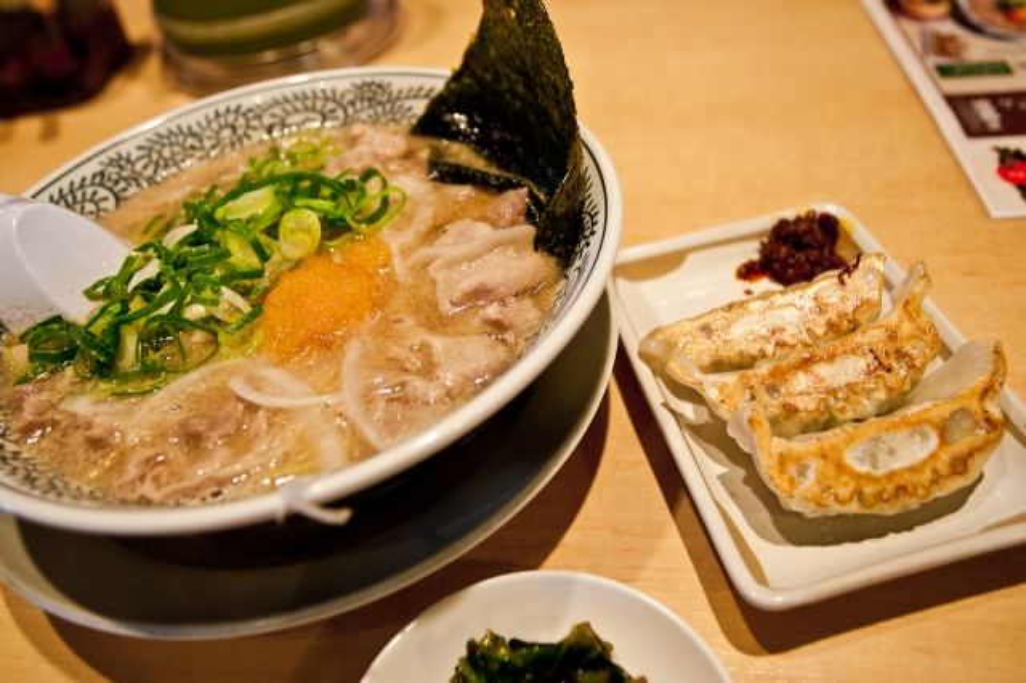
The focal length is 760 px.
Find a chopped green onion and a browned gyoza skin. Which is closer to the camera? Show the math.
Chopped green onion: at (210, 271), depth: about 24.1 cm
Browned gyoza skin: at (888, 444), depth: about 20.4 cm
Depths: 20.4 < 24.1
Closer: browned gyoza skin
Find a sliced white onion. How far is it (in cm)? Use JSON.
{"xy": [281, 382], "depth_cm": 21.8}
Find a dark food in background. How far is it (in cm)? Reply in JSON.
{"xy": [797, 250], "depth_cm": 28.1}
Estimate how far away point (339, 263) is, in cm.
24.8
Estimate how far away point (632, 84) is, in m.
0.40
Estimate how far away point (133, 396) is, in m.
0.22
